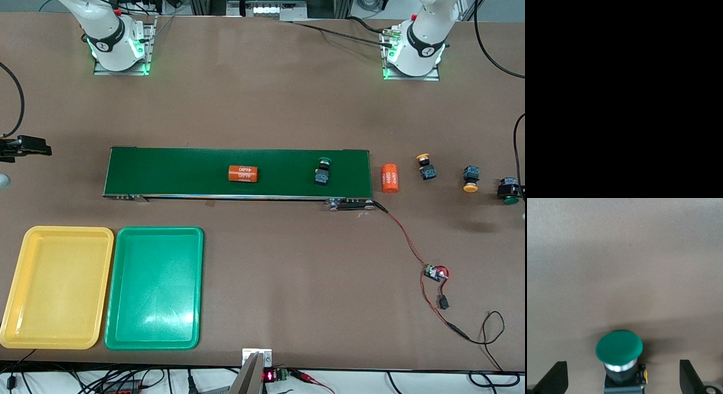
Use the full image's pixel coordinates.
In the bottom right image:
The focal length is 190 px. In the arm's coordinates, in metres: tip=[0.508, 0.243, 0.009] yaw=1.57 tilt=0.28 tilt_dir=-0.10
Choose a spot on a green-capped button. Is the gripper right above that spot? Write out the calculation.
Green-capped button: pixel (619, 350)
Where the gripper would land: (624, 364)
Offset right in the picture ~ -0.003 m
Offset up in the picture ~ 0.018 m
Picture right, in the arm's axes = (cos(yaw), sin(yaw)) = (cos(1.57), sin(1.57)) = (0.001, 1.000)
Picture up, in the arm's axes = (-sin(yaw), cos(yaw)) = (-1.000, 0.001)
Move = offset right * picture right + offset up * picture up = -0.003 * (0.001, 1.000) + 0.018 * (-1.000, 0.001) = (-0.018, -0.003) m
Goal = tip + move = (0.508, 0.243) + (-0.018, -0.003) = (0.490, 0.240) m
Distance to move = sqrt((-0.018)**2 + (-0.003)**2) = 0.018 m
Lined up (within 0.02 m)? 0.018 < 0.02, so yes
